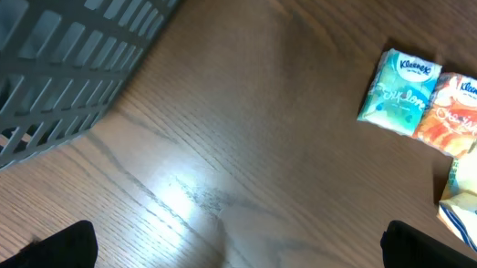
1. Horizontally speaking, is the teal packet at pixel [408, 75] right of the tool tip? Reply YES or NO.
YES.
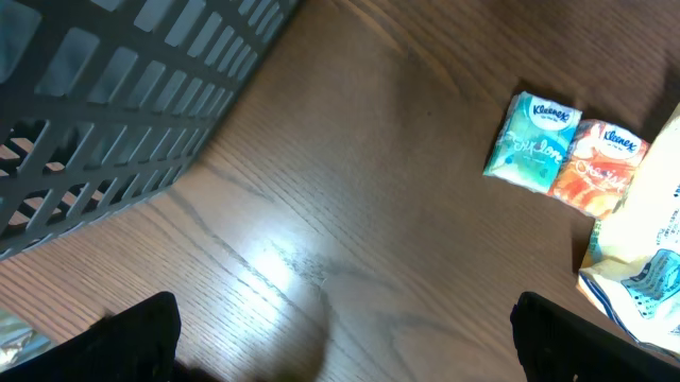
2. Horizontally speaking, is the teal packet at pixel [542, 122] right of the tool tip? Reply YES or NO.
YES.
